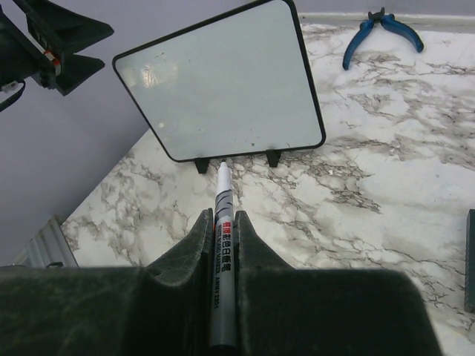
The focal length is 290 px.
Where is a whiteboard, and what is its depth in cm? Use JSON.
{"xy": [221, 88], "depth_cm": 41.9}
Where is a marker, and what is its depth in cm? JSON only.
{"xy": [223, 343], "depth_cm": 7.7}
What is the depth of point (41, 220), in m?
0.677
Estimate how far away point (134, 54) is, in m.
0.427
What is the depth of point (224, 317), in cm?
8.5
